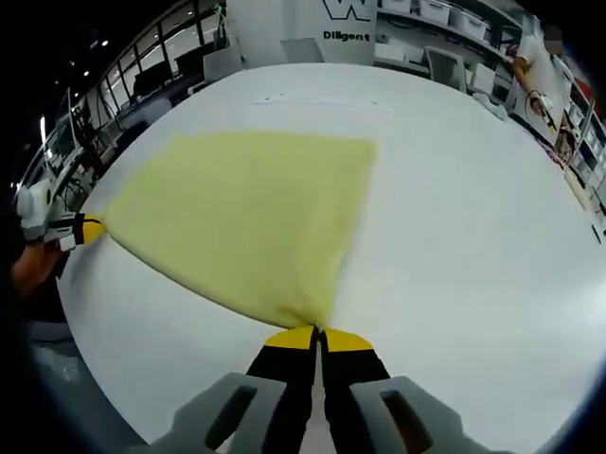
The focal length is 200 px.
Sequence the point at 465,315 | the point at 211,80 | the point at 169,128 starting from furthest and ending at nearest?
1. the point at 211,80
2. the point at 169,128
3. the point at 465,315

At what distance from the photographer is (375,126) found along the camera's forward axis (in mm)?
260

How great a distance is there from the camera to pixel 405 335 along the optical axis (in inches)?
4.50

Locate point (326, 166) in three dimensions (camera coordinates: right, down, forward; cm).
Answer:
(1.1, -7.2, 19.5)

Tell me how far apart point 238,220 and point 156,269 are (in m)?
0.100

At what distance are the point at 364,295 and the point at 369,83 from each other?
0.552 metres

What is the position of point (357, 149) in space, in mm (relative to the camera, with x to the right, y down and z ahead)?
(48, -100, 210)

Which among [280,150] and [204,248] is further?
[280,150]

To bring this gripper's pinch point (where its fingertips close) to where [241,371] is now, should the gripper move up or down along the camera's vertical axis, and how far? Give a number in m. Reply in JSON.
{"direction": "down", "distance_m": 0.035}

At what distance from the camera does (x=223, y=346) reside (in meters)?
0.115

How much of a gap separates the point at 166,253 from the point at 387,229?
8.18 inches

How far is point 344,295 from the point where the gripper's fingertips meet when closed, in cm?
1.8

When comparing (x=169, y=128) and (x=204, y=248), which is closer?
(x=204, y=248)

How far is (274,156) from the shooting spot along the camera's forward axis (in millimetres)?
207

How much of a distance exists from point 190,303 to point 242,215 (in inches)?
3.52

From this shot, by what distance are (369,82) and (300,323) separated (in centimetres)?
59.2

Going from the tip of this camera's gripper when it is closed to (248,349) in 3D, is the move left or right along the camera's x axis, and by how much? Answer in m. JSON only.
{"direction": "left", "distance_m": 0.056}

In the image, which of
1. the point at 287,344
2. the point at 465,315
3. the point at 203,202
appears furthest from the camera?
the point at 203,202

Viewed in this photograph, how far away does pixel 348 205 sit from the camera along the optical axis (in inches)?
6.73

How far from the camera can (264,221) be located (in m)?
0.165

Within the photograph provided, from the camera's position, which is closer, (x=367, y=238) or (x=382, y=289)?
(x=382, y=289)

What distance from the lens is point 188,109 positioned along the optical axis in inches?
16.43

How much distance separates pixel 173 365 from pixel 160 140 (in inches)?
18.19

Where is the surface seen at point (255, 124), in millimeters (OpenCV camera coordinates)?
(-98, -185, 279)

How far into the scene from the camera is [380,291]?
0.436ft

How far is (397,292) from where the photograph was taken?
0.131 meters

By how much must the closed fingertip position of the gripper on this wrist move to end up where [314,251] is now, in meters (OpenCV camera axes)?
(-0.012, -0.045, 0.022)
